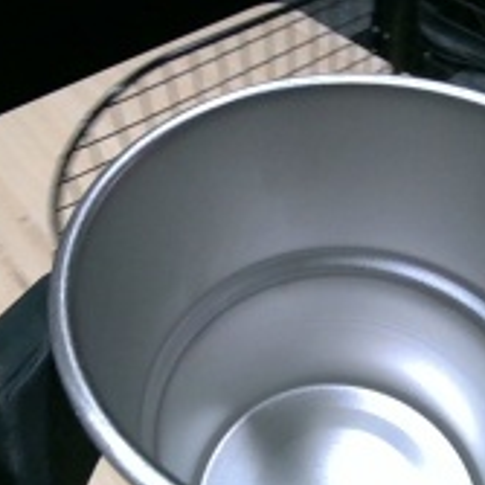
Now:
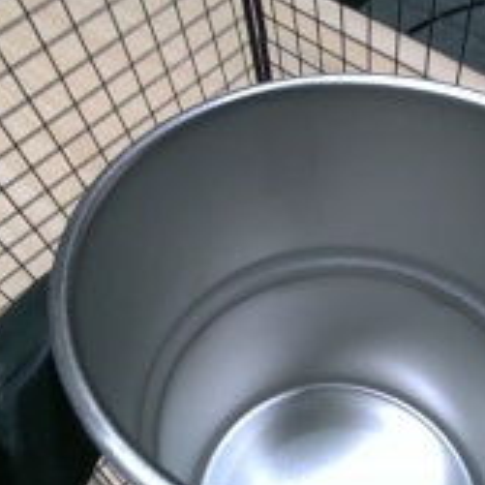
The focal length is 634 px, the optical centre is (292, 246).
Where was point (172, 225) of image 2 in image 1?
on the gripper
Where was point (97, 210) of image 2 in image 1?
on the gripper
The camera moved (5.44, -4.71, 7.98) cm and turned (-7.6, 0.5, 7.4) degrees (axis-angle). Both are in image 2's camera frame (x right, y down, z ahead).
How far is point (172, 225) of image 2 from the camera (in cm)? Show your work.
Same point in image 1: it moves with the camera, so can't triangulate
Depth by eye ≈ 9.0 cm
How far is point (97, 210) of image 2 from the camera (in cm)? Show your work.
Same point in image 1: it moves with the camera, so can't triangulate
Depth by eye ≈ 7.3 cm
